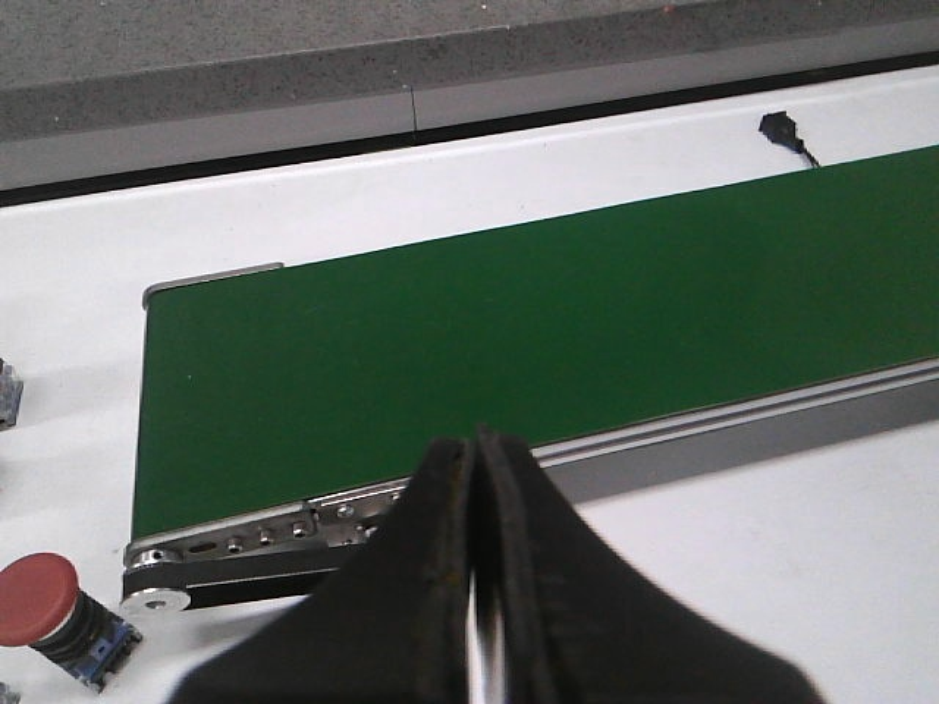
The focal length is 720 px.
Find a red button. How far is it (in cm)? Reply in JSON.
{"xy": [40, 583], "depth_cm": 30.0}
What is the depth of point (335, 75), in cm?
53.3
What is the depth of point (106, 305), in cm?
49.4
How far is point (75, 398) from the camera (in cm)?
44.6
